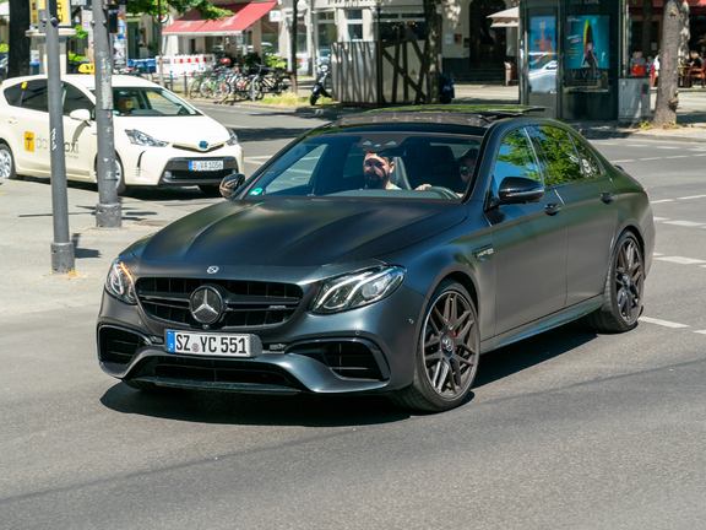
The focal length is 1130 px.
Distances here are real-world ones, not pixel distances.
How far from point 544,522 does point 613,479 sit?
609mm

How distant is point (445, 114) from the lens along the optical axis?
6.81 metres

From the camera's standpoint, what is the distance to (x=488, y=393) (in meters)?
6.16

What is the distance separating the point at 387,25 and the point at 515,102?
67.9 feet

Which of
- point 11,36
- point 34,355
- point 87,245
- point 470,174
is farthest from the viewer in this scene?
point 11,36

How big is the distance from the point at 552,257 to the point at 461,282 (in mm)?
1059

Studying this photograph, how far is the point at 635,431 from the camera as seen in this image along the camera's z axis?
5.37m

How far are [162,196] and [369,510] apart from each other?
13.0 meters

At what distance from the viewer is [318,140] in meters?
6.94

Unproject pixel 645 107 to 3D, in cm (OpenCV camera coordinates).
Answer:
(751, -405, 2908)

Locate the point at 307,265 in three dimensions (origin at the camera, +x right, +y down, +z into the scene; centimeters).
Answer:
(-21, 0, 525)

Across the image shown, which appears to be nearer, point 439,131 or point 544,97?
point 439,131

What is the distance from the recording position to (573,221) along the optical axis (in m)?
6.98

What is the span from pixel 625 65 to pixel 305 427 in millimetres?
26080

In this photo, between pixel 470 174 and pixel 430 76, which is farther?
pixel 430 76

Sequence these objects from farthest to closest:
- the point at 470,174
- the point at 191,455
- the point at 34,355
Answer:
the point at 34,355, the point at 470,174, the point at 191,455

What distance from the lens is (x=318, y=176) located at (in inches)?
261

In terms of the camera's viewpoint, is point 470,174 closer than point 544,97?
Yes

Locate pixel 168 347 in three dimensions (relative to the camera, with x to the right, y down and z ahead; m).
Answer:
(-0.88, 0.40, 5.42)

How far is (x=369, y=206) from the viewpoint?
6019 millimetres

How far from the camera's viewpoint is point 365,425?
18.2 ft

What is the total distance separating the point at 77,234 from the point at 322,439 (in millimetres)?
7939

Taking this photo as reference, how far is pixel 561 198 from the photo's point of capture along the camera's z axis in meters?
6.96
